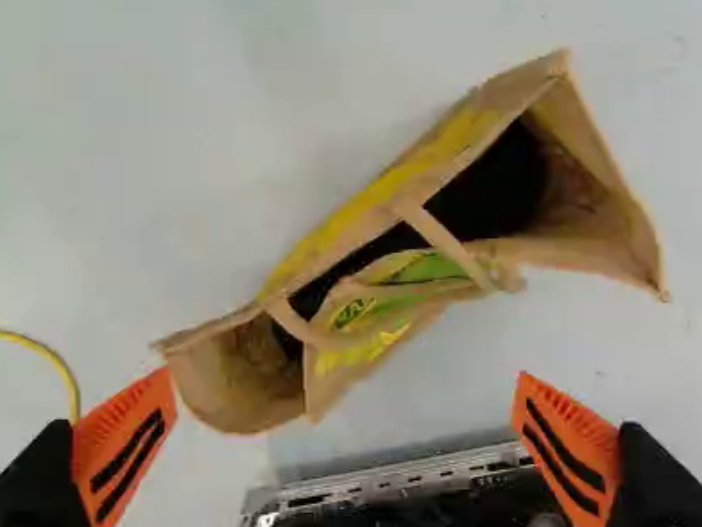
Which is nearer in depth, the spot at pixel (649, 244) or the spot at pixel (572, 379)?
A) the spot at pixel (572, 379) B) the spot at pixel (649, 244)
=> B
Which is nearer in depth, the spot at pixel (359, 450) or the spot at pixel (235, 36)?
A) the spot at pixel (359, 450) B) the spot at pixel (235, 36)
=> B
Which is nearer in depth, the spot at pixel (188, 352) or the spot at pixel (547, 343)?
A) the spot at pixel (547, 343) B) the spot at pixel (188, 352)
=> B
What's the distance to the spot at pixel (269, 187) from the camera position?
A) 0.32 m B) 0.65 m
=> B
How far is it from the spot at pixel (269, 187) over to the spot at pixel (235, 36)?
A) 0.21 m B) 0.48 m C) 0.31 m D) 0.14 m
=> A
